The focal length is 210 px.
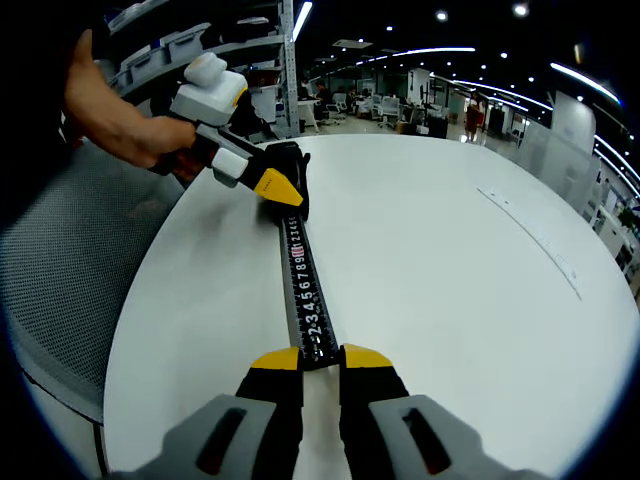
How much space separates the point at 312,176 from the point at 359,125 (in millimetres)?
4679

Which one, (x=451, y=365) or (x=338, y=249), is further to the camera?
(x=338, y=249)

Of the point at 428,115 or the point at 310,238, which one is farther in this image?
the point at 428,115

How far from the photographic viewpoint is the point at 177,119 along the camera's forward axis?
146 millimetres

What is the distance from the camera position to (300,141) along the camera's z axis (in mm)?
565

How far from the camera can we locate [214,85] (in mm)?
144

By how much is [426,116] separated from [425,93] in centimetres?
99.6

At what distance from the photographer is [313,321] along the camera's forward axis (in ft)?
0.42

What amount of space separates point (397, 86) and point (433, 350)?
21.999 ft

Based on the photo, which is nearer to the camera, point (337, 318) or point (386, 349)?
point (386, 349)

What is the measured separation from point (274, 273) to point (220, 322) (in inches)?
2.68

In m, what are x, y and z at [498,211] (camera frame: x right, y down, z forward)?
(0.309, -0.064, 0.276)

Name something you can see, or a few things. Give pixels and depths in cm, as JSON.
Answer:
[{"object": "blade", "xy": [303, 291], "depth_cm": 14.8}]

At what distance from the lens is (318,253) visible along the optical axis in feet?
0.69

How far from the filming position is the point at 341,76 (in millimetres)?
4513

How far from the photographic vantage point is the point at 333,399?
0.360ft

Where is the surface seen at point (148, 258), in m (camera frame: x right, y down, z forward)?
(-0.234, 0.015, 0.211)

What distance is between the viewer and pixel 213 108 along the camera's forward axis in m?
0.15
